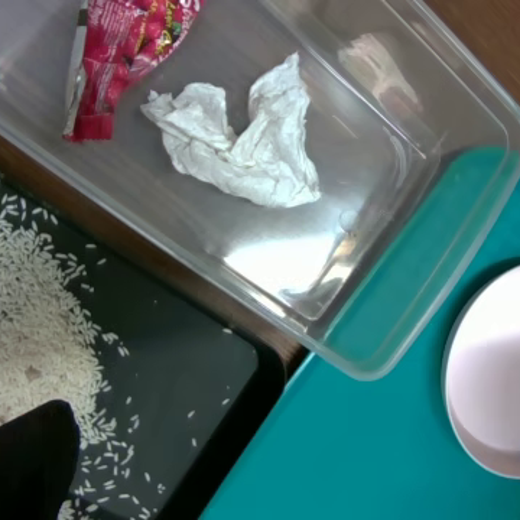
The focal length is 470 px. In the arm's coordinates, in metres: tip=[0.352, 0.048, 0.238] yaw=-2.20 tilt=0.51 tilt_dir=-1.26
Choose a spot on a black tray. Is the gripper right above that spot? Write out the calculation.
Black tray: pixel (197, 366)
Spot straight below the gripper: (192, 290)
Gap right in the image ≈ 0.004 m
Gap up in the image ≈ -0.053 m
Image right, in the arm's axes = (cos(yaw), sin(yaw)) = (cos(-2.20), sin(-2.20)) = (-0.589, -0.808)
Image up, in the arm's axes = (-sin(yaw), cos(yaw)) = (0.808, -0.589)
Move = gap right × image right + gap up × image up = 0.004 × (-0.589, -0.808) + (-0.053) × (0.808, -0.589) = (-0.045, 0.028) m
Goal = tip + move = (0.352, 0.048) + (-0.045, 0.028) = (0.307, 0.076) m
Length of the move = √((-0.045)² + 0.028²) = 0.053 m
Lined up (within 0.02 m)? 0.053 ≥ 0.02, so no
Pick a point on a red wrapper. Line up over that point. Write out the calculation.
Red wrapper: pixel (133, 31)
Spot straight below the gripper: (192, 290)
Gap right in the image ≈ -0.037 m
Gap up in the image ≈ 0.159 m
Image right, in the arm's axes = (cos(yaw), sin(yaw)) = (cos(-2.20), sin(-2.20)) = (-0.589, -0.808)
Image up, in the arm's axes = (-sin(yaw), cos(yaw)) = (0.808, -0.589)
Move = gap right × image right + gap up × image up = -0.037 × (-0.589, -0.808) + 0.159 × (0.808, -0.589) = (0.150, -0.064) m
Goal = tip + move = (0.352, 0.048) + (0.150, -0.064) = (0.502, -0.016) m
Length of the move = √(0.150² + (-0.064)²) = 0.163 m
Already lined up (within 0.02 m)? 0.163 ≥ 0.02, so no
